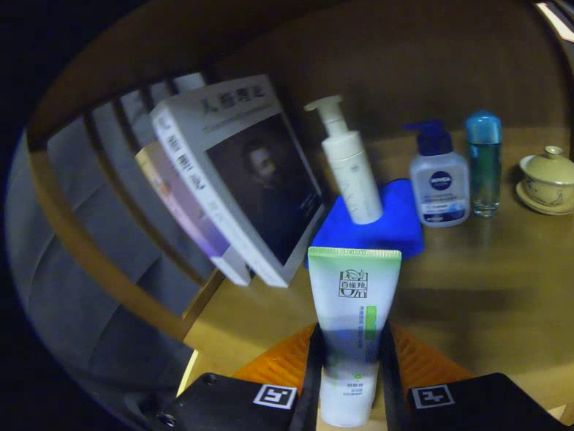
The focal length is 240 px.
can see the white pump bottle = yes
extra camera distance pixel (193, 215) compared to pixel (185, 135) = 3 inches
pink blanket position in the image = no pink blanket visible
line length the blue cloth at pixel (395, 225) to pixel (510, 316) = 6 inches
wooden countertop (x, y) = (526, 309)
